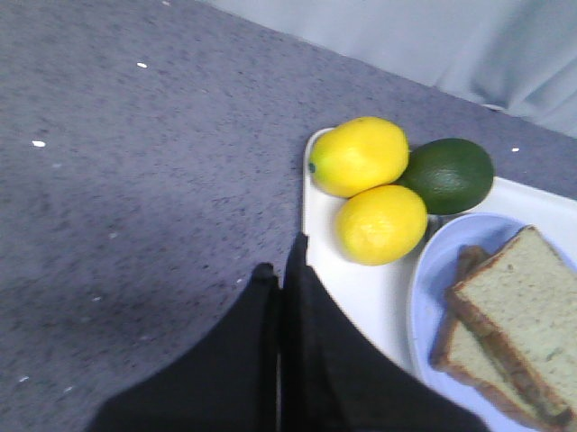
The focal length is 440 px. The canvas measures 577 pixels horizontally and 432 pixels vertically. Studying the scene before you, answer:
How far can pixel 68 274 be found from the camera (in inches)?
10.89

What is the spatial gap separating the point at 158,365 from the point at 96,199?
4.59 inches

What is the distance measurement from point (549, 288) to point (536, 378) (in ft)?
0.248

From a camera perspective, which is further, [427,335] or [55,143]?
[427,335]

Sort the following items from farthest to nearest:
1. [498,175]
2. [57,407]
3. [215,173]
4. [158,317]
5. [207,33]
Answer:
[498,175] > [207,33] > [215,173] > [158,317] > [57,407]

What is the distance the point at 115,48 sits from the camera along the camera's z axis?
1.138 feet

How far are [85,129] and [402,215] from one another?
235 millimetres

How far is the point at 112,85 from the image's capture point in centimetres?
33.5

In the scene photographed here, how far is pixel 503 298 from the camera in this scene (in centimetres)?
33.4

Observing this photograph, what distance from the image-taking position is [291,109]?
0.392 meters

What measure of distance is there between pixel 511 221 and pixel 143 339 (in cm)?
33.3

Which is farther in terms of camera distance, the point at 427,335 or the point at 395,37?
the point at 395,37

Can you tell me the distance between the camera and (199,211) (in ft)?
1.065

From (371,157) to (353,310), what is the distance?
11.8cm

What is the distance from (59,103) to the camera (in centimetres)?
31.3

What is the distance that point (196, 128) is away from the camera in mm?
349

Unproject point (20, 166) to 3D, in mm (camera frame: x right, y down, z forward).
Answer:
(-174, -19, 288)

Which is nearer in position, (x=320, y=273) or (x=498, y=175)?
(x=320, y=273)

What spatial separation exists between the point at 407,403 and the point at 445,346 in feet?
0.997

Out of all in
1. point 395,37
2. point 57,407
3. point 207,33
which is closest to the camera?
point 57,407

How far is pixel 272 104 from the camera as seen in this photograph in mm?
387

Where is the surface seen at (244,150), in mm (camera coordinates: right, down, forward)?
(-36, -37, 359)

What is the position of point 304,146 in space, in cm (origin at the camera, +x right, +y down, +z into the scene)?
(1.3, -4.3, 38.3)
